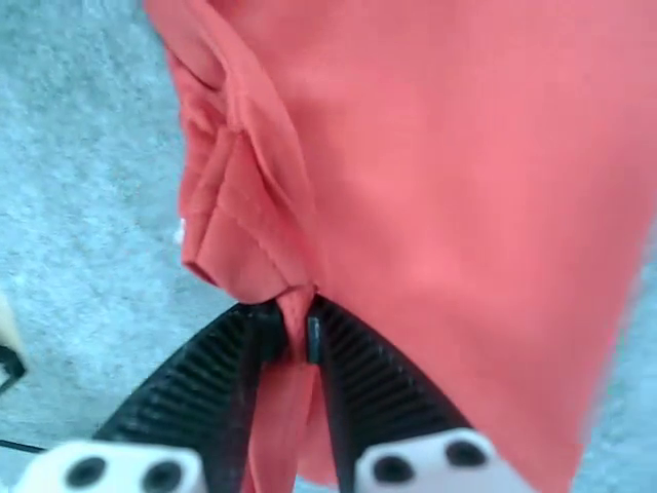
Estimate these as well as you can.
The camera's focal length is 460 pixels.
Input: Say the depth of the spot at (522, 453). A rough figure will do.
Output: Around 17 cm.
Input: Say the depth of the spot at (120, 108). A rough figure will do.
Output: Around 15 cm.
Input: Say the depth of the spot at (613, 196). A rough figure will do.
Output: Around 13 cm.
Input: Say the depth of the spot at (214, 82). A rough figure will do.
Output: Around 13 cm.
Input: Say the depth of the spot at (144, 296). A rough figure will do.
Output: Around 19 cm.
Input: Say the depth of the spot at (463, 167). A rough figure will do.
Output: Around 13 cm.
